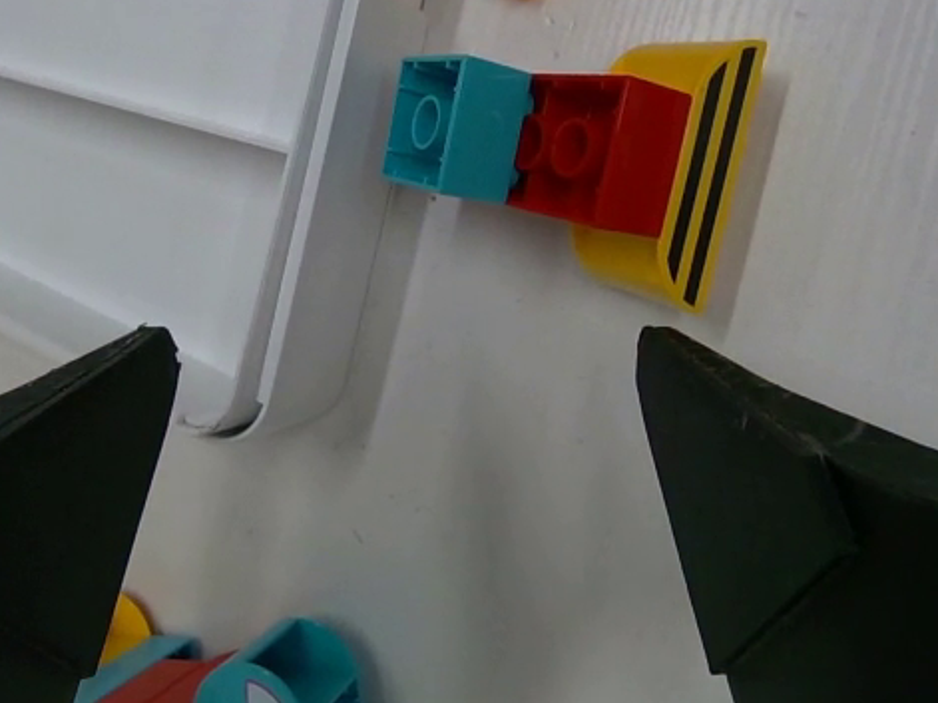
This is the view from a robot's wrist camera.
From the lens, the white tray at (112, 64) is about 28.9 centimeters away.
